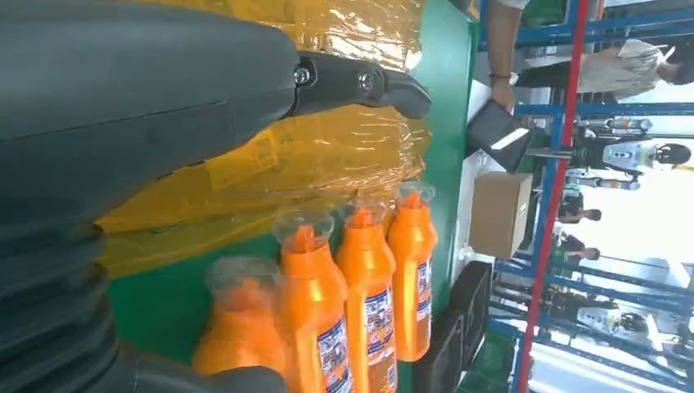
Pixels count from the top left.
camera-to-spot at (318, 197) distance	40.7cm
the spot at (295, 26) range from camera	34.5cm
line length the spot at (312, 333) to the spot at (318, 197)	14.9cm
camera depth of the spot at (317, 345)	33.7cm
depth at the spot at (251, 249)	34.1cm
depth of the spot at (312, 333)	33.1cm
